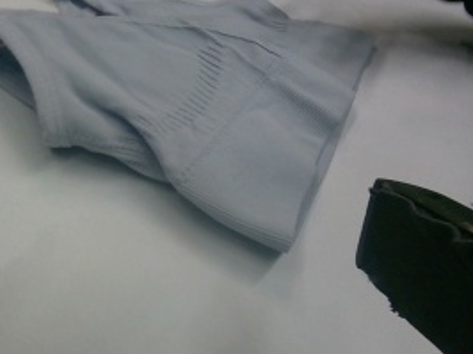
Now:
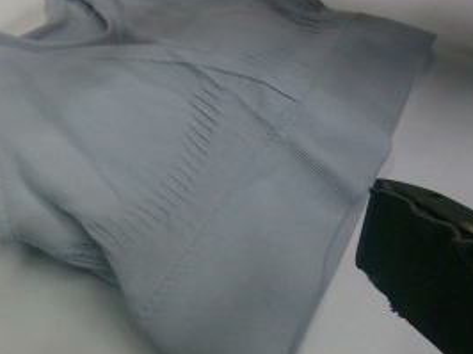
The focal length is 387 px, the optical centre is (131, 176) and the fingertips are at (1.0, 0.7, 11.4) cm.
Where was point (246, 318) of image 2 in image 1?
[263, 186]
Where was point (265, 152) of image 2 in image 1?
[260, 91]
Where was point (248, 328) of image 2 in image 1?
[265, 192]
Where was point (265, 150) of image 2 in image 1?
[260, 90]
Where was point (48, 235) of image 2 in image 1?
[96, 129]
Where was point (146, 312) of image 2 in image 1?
[185, 176]
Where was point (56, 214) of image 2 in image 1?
[100, 113]
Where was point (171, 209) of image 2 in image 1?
[193, 118]
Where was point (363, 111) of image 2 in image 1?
[330, 73]
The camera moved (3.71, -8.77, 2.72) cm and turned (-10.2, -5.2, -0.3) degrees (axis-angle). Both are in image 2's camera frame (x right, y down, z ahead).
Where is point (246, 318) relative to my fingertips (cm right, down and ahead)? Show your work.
Match in image 1: (263, 186)
Lens distortion: small
Corrected for the turn = (263, 186) rotated by (10.2, 5.2, 0.3) degrees = (306, 117)
Parallax in y = 117 - 318 = -201 px
Pixels from centre = 117 - 176 = -59 px
Depth = (focal length * move down - pixels from centre * move ahead) / parallax = (387 * (-8.77) - (-59) * 2.72) / (-201) = (-3393.99 - (-160.48)) / (-201) = -3233.51 / (-201) = 16.1 cm
Right of the camera = (x - centre x) * depth / focal length = (246 - 131) * 16.1 / 387 = 4.8 cm
Down from the camera = (y - centre y) * depth / focal length = (318 - 176) * 16.1 / 387 = 5.9 cm
Offset = (right, down, depth) - fingertips = (4.8, 5.9, 16.1) - (1.0, 0.7, 11.4) = (3.8, 5.2, 4.7) cm
Is that point where the fingertips would close? no
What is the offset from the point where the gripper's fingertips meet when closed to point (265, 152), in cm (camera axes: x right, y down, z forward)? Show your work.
Match in image 1: (260, 91)
Lens distortion: small
Corrected for the turn = (260, 91) rotated by (10.2, 5.2, 0.3) degrees = (310, 11)
Parallax in y = 11 - 152 = -141 px
Pixels from centre = 11 - 176 = -165 px
Depth = (focal length * move down - pixels from centre * move ahead) / parallax = (387 * (-8.77) - (-165) * 2.72) / (-141) = (-3393.99 - (-448.8)) / (-141) = -2945.19 / (-141) = 20.9 cm
Right of the camera = (x - centre x) * depth / focal length = (265 - 131) * 20.9 / 387 = 7.2 cm
Down from the camera = (y - centre y) * depth / focal length = (152 - 176) * 20.9 / 387 = -1.3 cm
Offset = (right, down, depth) - fingertips = (7.2, -1.3, 20.9) - (1.0, 0.7, 11.4) = (6.2, -2.0, 9.5) cm
Is that point where the fingertips would close? no
